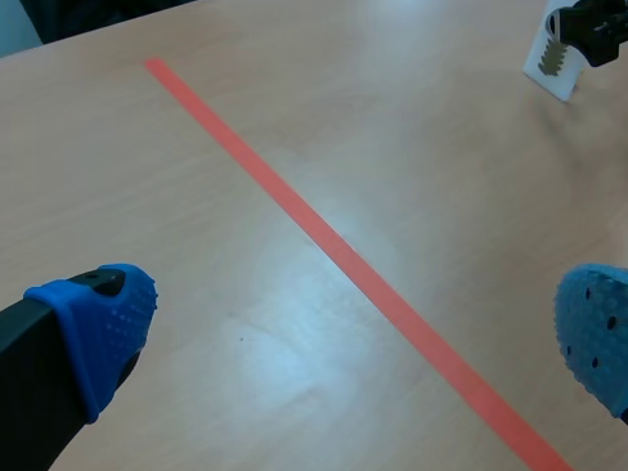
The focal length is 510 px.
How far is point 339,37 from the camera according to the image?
576mm

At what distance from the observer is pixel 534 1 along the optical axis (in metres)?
0.649

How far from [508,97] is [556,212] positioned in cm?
15.8

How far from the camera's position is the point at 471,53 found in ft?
1.854

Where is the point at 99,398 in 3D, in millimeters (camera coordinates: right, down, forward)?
(-41, 31, 94)

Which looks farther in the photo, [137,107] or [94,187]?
[137,107]

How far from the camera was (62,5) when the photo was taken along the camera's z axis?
0.755 m

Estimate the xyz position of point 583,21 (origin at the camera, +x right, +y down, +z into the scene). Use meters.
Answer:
(0.230, -0.183, 0.437)

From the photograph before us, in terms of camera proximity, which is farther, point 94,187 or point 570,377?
point 94,187

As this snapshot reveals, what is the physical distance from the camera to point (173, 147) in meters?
0.451

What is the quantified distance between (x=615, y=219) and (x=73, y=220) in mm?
434

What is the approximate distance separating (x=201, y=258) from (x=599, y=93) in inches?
17.21

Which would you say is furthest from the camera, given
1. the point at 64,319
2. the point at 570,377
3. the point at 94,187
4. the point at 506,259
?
the point at 94,187

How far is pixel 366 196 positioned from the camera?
41.8cm

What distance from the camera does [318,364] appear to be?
32.0 centimetres

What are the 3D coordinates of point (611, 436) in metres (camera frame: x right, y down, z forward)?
(0.178, 0.121, 0.293)

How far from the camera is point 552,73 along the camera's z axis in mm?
508

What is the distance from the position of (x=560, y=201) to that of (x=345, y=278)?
200mm

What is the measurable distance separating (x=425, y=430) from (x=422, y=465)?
0.067 ft

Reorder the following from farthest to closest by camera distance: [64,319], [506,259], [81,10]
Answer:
[81,10]
[506,259]
[64,319]

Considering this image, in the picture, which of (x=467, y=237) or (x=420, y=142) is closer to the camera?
(x=467, y=237)

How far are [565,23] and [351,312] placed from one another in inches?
12.69

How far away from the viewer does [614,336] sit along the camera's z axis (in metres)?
0.091
